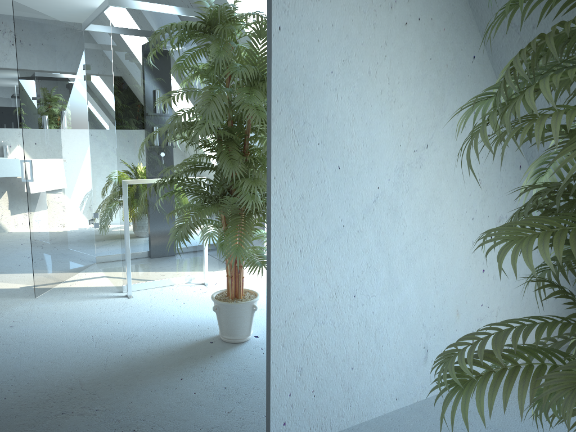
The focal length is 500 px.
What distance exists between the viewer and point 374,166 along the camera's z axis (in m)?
1.94

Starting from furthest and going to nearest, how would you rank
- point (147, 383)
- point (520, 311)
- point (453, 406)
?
point (520, 311) > point (147, 383) > point (453, 406)

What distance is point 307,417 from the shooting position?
76.5 inches

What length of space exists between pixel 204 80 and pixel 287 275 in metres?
0.73

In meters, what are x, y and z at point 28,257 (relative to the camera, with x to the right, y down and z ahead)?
(-0.71, 0.11, 1.36)

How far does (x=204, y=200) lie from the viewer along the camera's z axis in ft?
5.26

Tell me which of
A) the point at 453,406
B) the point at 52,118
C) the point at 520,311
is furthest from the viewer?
the point at 520,311

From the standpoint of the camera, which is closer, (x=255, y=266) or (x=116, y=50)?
(x=116, y=50)

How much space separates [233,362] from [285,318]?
0.24m

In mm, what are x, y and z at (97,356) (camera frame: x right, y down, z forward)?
(-572, 422, 1495)

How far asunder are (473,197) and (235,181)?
1195 millimetres

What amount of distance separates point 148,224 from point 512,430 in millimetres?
1691

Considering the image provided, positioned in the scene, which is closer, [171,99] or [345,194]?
[171,99]

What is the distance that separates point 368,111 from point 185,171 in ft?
2.45

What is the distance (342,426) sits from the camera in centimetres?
205

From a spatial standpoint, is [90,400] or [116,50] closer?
[116,50]

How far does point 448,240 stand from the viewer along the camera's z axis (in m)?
2.22

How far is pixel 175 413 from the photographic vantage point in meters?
1.66

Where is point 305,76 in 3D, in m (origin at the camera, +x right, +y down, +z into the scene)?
(0.06, -0.48, 1.71)

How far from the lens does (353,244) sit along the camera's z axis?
1937 millimetres

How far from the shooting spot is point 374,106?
1.89m

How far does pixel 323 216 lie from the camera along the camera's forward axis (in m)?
1.84

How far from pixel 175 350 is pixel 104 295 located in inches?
12.0
